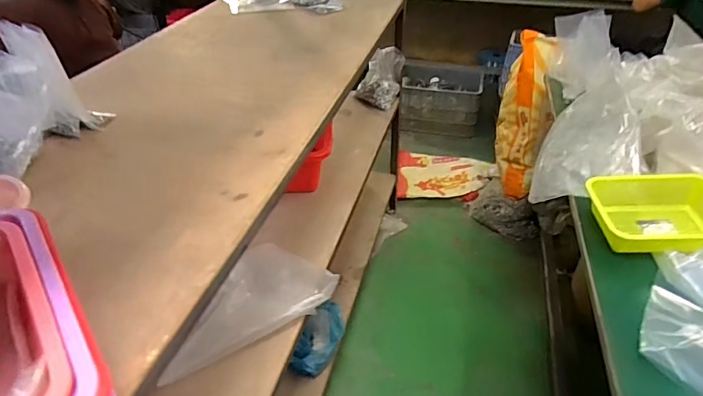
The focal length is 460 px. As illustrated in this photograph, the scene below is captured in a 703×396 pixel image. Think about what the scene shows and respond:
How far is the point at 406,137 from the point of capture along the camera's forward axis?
278.4cm

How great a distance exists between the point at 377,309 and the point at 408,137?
1.367 meters

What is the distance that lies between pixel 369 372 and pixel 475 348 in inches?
16.01

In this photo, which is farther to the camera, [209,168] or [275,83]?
[275,83]

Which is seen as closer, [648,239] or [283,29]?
[648,239]

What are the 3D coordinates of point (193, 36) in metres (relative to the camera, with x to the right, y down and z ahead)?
(-0.452, -0.464, 1.314)

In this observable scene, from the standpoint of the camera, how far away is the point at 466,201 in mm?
2252

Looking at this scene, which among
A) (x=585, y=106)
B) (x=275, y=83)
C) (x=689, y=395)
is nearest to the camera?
(x=689, y=395)

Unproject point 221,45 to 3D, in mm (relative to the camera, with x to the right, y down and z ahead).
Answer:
(-366, -431, 1296)

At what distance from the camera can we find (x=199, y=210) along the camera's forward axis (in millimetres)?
675

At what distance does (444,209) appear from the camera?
87.52 inches

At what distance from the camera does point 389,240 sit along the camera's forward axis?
2037mm

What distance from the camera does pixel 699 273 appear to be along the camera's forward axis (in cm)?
85.9

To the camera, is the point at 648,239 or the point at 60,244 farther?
the point at 648,239

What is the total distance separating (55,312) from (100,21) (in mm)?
1680

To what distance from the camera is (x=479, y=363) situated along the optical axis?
1547mm

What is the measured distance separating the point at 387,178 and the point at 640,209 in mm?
991

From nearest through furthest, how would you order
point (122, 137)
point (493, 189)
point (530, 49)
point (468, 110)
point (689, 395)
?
point (689, 395)
point (122, 137)
point (530, 49)
point (493, 189)
point (468, 110)

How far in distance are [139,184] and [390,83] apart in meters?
1.201

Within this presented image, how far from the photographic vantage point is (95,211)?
666mm

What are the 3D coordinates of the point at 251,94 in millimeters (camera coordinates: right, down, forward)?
(-224, -232, 1030)

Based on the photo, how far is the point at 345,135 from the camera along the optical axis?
162.3cm

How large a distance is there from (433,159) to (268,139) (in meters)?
1.793
